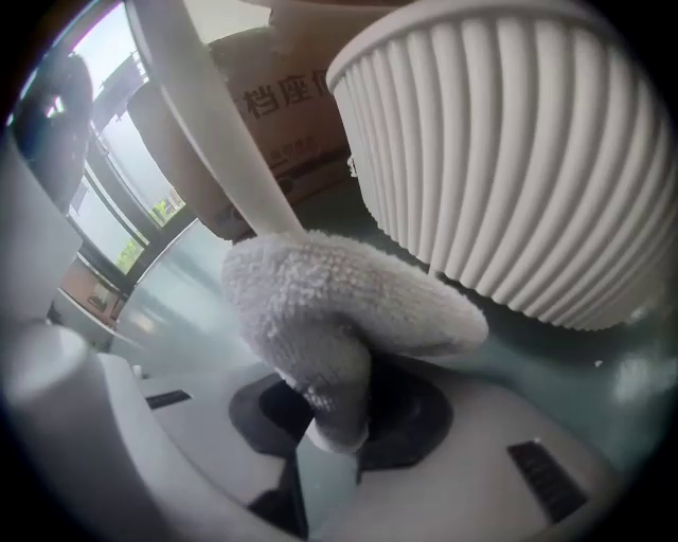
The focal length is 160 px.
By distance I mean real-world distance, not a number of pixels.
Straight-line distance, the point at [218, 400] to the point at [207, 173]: 44.7 cm.
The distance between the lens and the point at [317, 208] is 40.1 cm.
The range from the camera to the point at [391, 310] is 6.2 cm.
